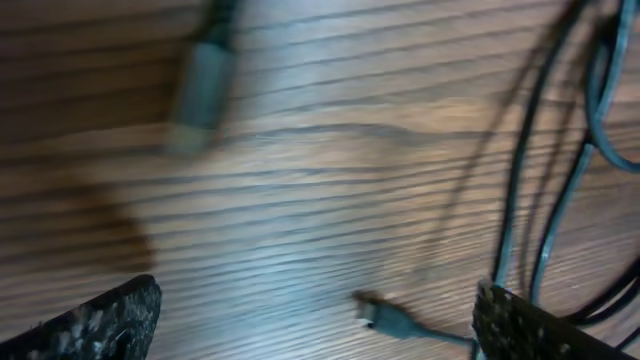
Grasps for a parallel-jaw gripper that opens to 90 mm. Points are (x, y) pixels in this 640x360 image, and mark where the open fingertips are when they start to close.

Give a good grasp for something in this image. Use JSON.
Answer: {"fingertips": [[137, 65], [260, 103]]}

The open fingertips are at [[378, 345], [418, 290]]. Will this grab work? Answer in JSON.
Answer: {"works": true}

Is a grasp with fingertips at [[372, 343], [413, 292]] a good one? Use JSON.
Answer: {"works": true}

